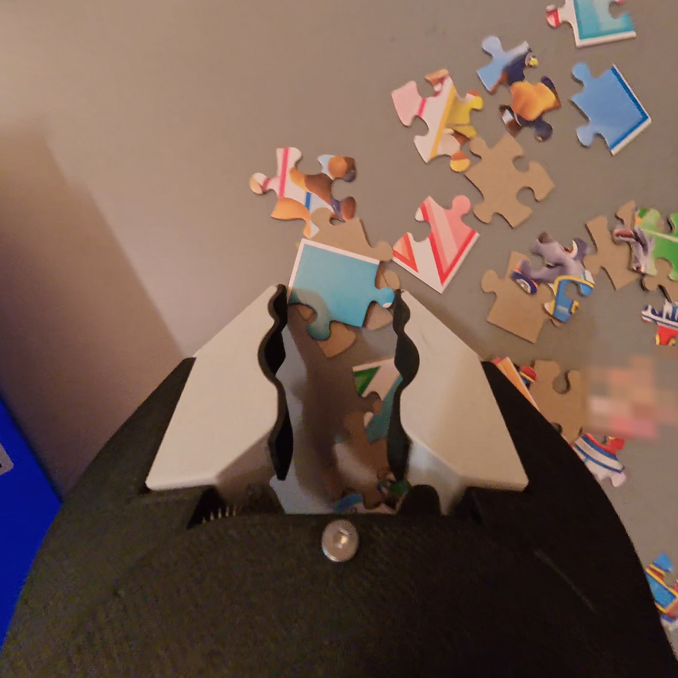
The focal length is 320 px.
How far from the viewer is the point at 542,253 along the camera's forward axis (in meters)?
0.163

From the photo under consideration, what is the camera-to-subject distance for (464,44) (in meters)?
0.155

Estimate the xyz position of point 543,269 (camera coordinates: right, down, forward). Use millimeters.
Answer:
(109, -37, 163)

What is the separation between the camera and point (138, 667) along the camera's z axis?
41 mm

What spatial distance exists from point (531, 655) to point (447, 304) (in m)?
0.137

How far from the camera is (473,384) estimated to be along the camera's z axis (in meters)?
0.085

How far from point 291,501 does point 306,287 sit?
0.104m

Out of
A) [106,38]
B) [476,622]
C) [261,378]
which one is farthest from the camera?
[106,38]

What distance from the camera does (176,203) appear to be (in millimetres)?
146

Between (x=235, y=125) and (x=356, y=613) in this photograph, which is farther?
(x=235, y=125)

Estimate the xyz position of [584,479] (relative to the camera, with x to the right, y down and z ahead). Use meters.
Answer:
(0.049, 0.028, 0.063)

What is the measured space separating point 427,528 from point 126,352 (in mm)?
148

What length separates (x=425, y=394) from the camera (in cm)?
8.2

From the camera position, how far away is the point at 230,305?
151 millimetres

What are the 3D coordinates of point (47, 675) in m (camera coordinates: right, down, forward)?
(-0.036, 0.041, 0.042)

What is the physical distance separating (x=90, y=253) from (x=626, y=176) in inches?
10.88

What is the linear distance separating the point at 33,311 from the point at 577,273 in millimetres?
265

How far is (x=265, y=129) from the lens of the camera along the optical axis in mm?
148

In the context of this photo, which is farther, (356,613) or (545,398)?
(545,398)

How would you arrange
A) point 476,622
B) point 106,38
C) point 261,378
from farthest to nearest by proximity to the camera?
point 106,38 > point 261,378 > point 476,622

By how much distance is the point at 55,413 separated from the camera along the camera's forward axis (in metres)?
0.145

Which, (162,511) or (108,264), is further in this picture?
(108,264)
